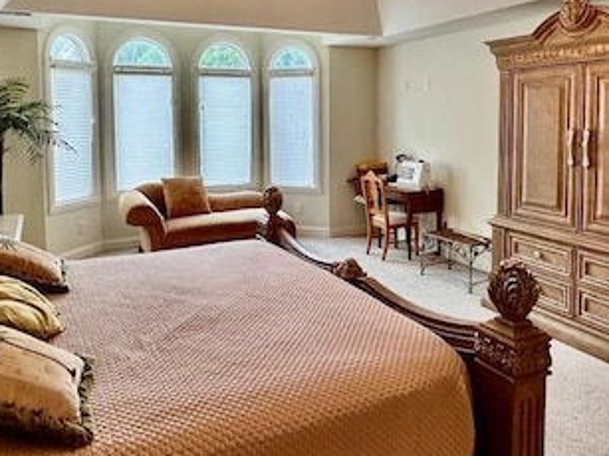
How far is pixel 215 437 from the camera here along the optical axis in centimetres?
140

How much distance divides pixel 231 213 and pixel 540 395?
399cm

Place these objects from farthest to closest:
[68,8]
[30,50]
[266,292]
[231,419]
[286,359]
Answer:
[30,50]
[68,8]
[266,292]
[286,359]
[231,419]

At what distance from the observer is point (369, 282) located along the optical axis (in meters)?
2.53

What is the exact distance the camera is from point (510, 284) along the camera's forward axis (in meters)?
1.73

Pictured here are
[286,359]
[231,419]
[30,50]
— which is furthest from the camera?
[30,50]

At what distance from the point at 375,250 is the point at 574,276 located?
2693 mm

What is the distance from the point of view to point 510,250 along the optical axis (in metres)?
4.12

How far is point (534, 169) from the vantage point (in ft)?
12.6

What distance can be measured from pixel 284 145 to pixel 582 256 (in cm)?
386

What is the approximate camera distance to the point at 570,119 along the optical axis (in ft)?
11.4

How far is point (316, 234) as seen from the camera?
679 centimetres

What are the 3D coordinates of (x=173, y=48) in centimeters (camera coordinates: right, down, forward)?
(-154, -212, 588)

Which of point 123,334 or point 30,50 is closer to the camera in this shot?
point 123,334

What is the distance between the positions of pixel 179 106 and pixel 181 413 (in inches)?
202

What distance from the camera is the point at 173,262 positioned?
9.45 feet

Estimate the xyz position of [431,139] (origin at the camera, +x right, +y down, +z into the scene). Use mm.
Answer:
(1378, -1008, 5837)

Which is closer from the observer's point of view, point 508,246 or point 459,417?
point 459,417

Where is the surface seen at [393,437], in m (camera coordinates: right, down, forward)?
(0.25, 0.58, 1.66)

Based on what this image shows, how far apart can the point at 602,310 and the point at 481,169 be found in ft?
6.67

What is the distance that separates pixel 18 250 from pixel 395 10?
413 centimetres

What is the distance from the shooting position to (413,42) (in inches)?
233

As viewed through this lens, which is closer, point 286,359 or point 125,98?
point 286,359
